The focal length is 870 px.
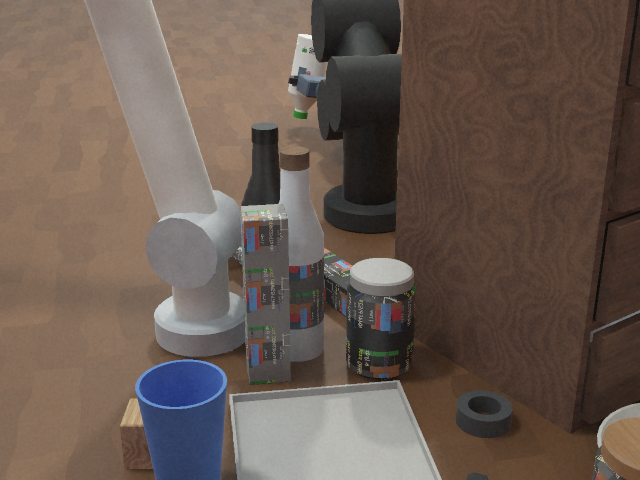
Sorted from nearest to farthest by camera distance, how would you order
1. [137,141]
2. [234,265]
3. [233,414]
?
1. [233,414]
2. [137,141]
3. [234,265]

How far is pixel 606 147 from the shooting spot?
71.9 cm

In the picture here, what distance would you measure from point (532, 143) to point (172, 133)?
0.359 metres

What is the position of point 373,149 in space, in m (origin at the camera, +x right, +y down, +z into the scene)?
(0.077, -0.131, 1.256)

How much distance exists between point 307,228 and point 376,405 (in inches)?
7.58

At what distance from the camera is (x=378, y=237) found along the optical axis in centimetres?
126.8

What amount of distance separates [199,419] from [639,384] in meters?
0.440

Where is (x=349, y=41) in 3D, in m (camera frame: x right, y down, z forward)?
(0.043, -0.289, 1.267)

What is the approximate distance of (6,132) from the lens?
1.771 m

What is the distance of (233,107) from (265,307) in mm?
1146

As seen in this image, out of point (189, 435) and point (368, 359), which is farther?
point (368, 359)

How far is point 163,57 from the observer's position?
880mm

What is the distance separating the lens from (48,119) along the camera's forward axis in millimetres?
1861

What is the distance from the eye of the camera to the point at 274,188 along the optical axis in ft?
3.215

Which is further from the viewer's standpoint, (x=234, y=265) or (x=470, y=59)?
(x=234, y=265)

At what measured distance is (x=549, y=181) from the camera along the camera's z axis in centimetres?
77.8

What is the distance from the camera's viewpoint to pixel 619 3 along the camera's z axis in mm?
678

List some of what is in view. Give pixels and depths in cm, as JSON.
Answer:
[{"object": "box", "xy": [266, 292], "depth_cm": 86.8}]
